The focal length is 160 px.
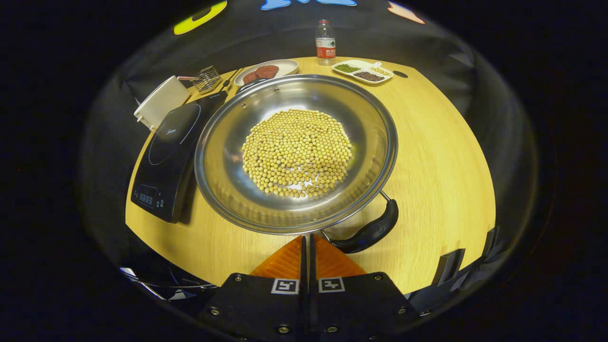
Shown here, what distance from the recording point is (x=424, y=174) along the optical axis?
191 mm

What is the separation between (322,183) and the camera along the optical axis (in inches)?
7.67

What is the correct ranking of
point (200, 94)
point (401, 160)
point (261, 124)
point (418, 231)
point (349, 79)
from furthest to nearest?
point (200, 94) > point (349, 79) > point (261, 124) > point (401, 160) > point (418, 231)

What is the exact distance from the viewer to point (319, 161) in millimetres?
208

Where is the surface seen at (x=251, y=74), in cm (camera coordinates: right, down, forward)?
(-17.4, -37.0, 36.7)

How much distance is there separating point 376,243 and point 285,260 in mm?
132

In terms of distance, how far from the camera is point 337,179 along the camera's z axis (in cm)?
19.3

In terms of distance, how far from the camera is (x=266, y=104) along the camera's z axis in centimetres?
24.1

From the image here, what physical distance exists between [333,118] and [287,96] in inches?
3.79

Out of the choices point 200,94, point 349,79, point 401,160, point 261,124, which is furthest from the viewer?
point 200,94

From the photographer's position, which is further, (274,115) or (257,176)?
(274,115)

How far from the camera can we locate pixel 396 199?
0.607ft

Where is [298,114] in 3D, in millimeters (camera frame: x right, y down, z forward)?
(-10, -120, 245)

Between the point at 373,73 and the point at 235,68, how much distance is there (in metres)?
0.584

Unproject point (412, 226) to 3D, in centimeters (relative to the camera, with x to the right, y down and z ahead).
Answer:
(15.3, 8.3, 16.3)

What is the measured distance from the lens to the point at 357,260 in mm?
158

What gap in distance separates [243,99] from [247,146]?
96 mm

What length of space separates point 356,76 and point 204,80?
0.537m

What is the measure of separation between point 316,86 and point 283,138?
11.9 centimetres

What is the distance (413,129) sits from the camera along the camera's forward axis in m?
0.229

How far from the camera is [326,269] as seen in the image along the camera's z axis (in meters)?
0.084

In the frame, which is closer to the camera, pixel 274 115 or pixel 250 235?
pixel 250 235
